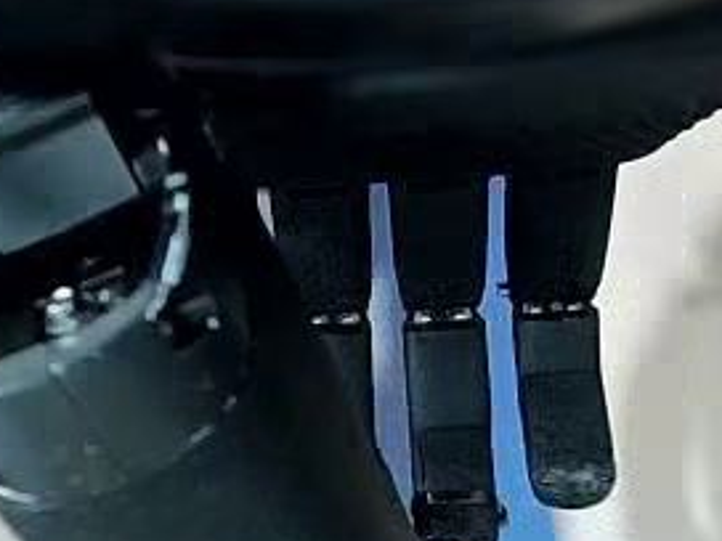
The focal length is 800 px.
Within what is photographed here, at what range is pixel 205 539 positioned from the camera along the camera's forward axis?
65 millimetres

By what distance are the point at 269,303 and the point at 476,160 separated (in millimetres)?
28

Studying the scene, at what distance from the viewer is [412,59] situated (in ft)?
0.197

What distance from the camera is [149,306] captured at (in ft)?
0.191

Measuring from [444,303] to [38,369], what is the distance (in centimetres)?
10.6

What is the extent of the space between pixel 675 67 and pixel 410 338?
0.099 metres

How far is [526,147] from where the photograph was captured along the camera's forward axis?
0.261 feet

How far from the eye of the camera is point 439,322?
0.512 feet

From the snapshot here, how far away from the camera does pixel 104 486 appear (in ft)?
0.197

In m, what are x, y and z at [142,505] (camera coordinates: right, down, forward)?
(-0.017, 0.019, 0.062)

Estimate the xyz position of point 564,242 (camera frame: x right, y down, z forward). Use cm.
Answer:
(3.5, -0.4, 14.2)

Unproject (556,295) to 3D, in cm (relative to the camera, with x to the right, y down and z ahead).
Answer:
(3.5, 0.5, 14.7)

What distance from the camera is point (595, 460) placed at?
142 millimetres

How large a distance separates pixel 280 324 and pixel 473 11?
0.028 metres

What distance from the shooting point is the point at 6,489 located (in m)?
0.060

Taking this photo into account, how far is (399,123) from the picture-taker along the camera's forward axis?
0.223 ft

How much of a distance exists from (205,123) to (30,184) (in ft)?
0.047
